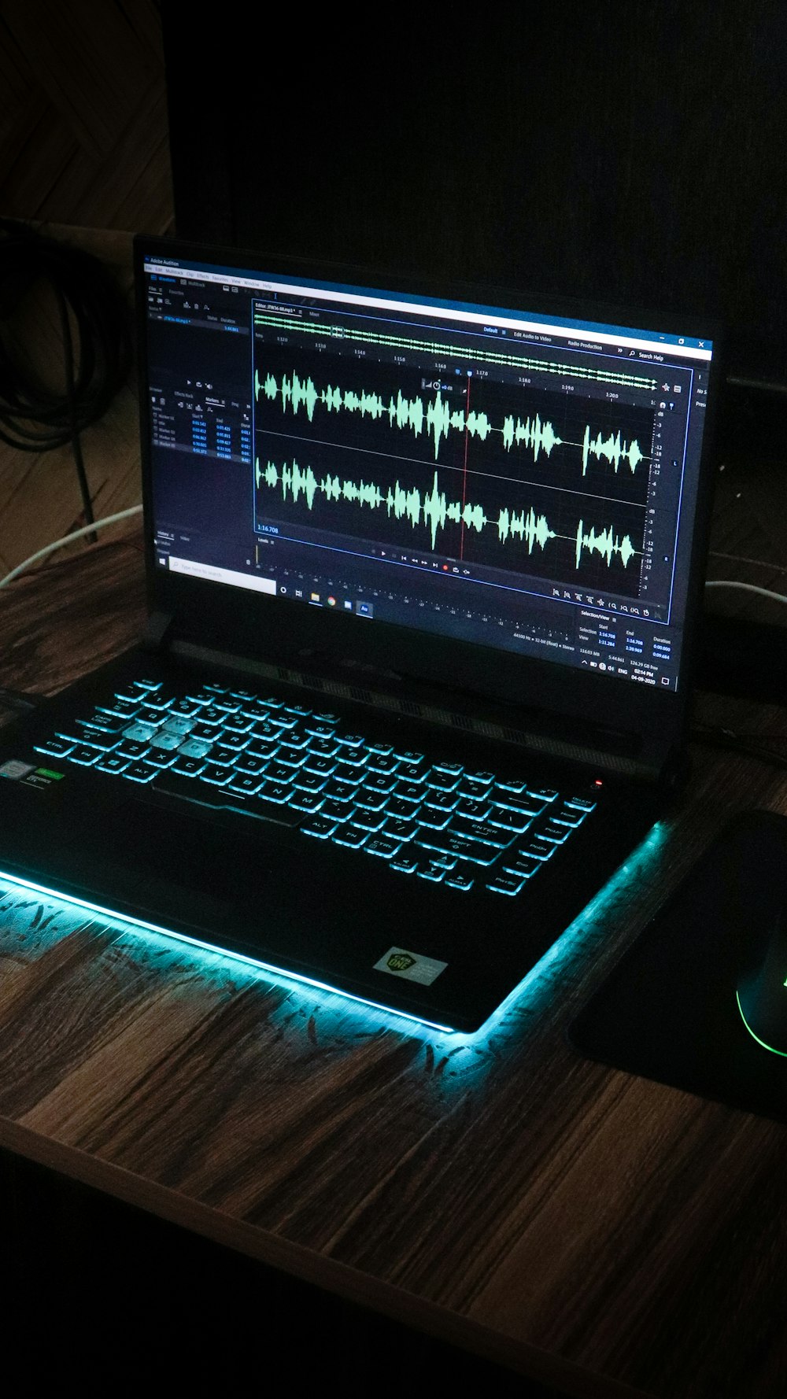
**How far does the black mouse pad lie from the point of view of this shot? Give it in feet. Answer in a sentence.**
The distance from the camera to the black mouse pad is 3.6ft.

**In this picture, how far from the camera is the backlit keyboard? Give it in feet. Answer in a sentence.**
The distance from the camera to the backlit keyboard comes out to 4.0ft.

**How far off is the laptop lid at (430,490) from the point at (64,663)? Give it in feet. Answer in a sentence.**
As the crow flies, the point at (64,663) to the laptop lid at (430,490) is 1.0ft.

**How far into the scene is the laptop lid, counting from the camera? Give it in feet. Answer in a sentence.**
The laptop lid lies at roughly 4.1ft from the camera.

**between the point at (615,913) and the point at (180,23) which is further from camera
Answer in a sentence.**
Of the point at (615,913) and the point at (180,23), the one farther from the camera is the point at (180,23).

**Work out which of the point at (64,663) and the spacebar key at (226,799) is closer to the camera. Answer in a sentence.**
Of the point at (64,663) and the spacebar key at (226,799), the shallower in depth is the spacebar key at (226,799).

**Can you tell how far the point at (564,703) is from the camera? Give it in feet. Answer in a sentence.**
The estimated depth of the point at (564,703) from the camera is 4.1ft.

